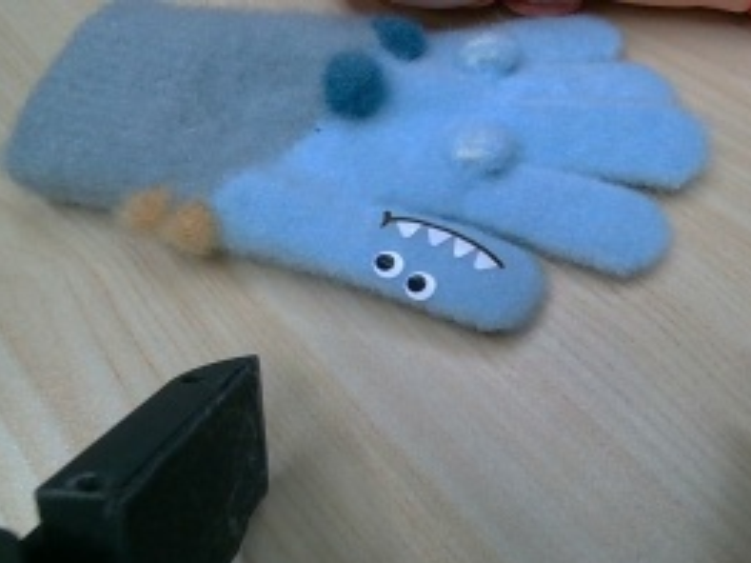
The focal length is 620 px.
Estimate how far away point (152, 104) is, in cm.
12.1
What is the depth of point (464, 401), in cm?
10.8
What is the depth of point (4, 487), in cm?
10.1
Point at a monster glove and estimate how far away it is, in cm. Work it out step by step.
Position in the image: (349, 150)
Opposite edges: (7, 153), (683, 180)
Apparent size = √((683 - 7)² + (180 - 153)²) = 677 px
Physical size ≈ 13.3 cm
Distance from the camera = focal length · physical size / apparent size = 620 · 13.3 / 677 = 12.2 cm
